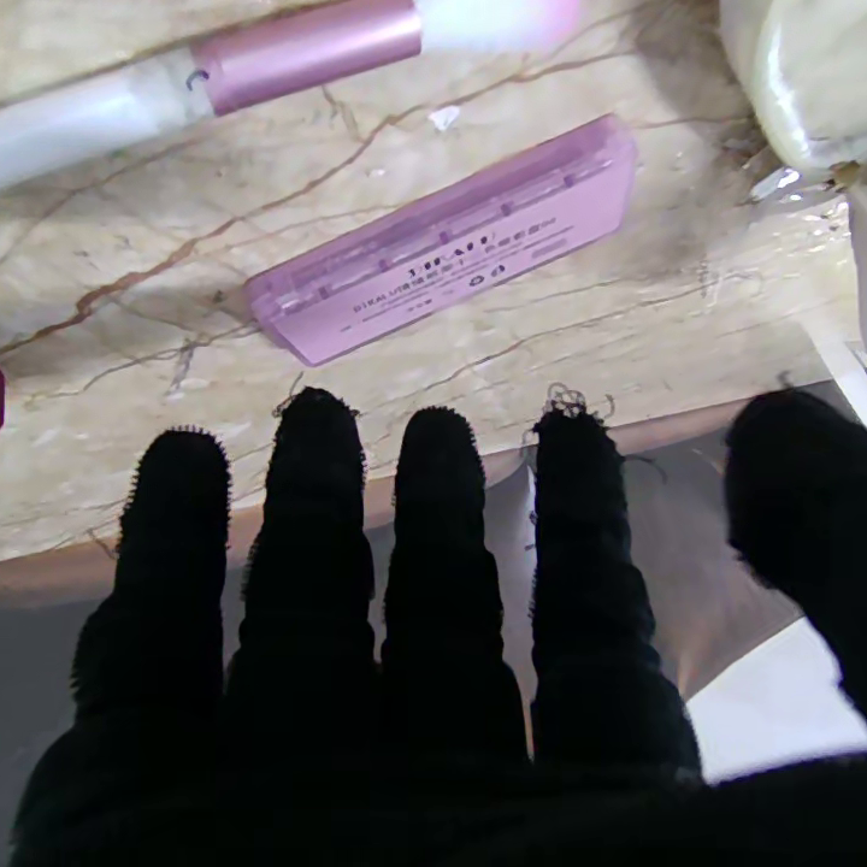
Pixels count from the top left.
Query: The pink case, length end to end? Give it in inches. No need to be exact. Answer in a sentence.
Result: It measures roughly 5 in.
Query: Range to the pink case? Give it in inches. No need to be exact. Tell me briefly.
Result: Looks like 8 in.
